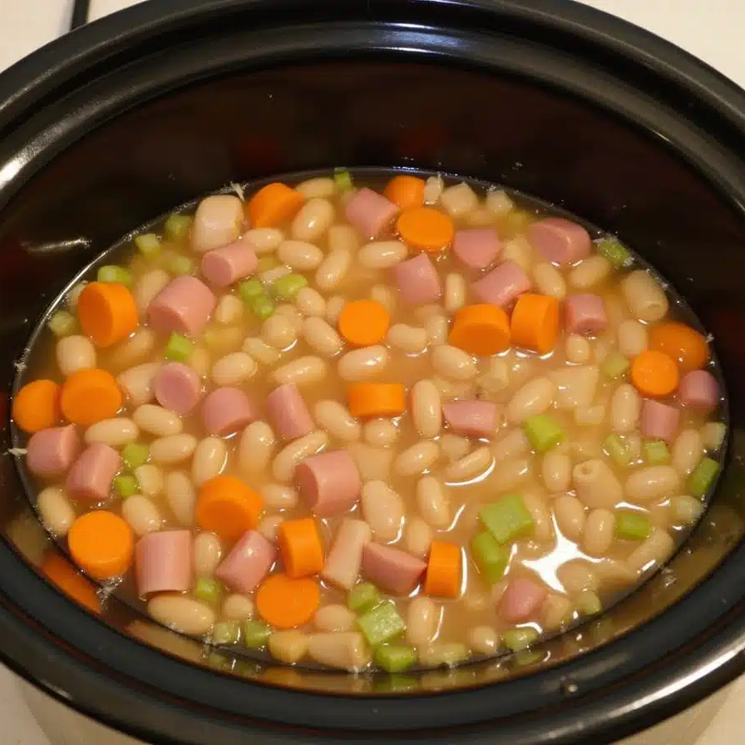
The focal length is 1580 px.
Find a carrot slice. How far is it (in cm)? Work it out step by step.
Position in the image: (101, 545)
Edges: (79, 516), (123, 573)
Size in the image = sqrt((123 - 79)^2 + (573 - 516)^2) = 72 px
Real size: about 2.4 cm
Depth = focal length * real size / size in the image = 1580 * 2.4 / 72 = 52.7 cm
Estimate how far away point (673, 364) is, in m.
0.578
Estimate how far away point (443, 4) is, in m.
0.547
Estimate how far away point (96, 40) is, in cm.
52.6
